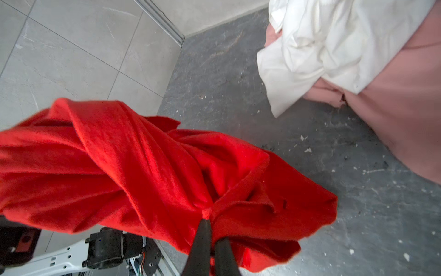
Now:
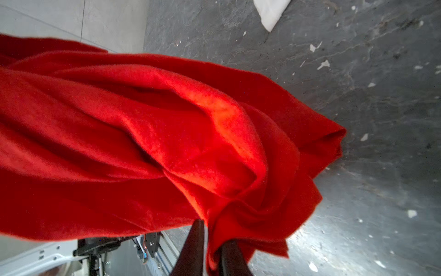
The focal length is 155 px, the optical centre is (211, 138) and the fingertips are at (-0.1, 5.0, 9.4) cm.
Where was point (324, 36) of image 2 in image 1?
[309, 133]
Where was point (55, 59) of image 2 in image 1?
[178, 132]
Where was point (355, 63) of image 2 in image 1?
[325, 155]
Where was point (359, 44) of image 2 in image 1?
[327, 145]
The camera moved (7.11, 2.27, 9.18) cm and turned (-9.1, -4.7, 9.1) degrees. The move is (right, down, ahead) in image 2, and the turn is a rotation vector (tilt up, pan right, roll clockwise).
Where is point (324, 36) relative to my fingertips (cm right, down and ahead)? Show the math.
Match in image 1: (309, 133)
Lens distortion: small, but non-square pixels can throw off triangulation
Depth by eye ≈ 17.0 cm
Right of the camera ≈ 12.4 cm
Down from the camera ≈ -10.5 cm
From the fingertips = (right, down, depth) - fingertips = (12.4, -10.5, 17.0) - (-0.1, 5.0, 9.4) = (12.5, -15.5, 7.6) cm
Would the fingertips close on that exact spot? no
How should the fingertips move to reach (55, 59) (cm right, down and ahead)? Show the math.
Match in image 1: (178, 132)
Lens distortion: small
With the camera's turn undone = (178, 132) rotated by (9.1, 4.7, -9.1) degrees = (188, 112)
Parallax in x = 188 - 55 = 133 px
Pixels from centre = 188 - 211 = -23 px
Depth = (focal length * move right - pixels from centre * move ahead) / parallax = (155 * 7.11 - (-23) * 9.18) / 133 = (1102.05 - (-211.14)) / 133 = 1313.19 / 133 = 9.9 cm
Right of the camera ≈ -10.0 cm
Down from the camera ≈ -4.7 cm
From the fingertips = (right, down, depth) - fingertips = (-10.0, -4.7, 9.9) - (-0.1, 5.0, 9.4) = (-9.9, -9.7, 0.5) cm
Would the fingertips close on that exact spot? no
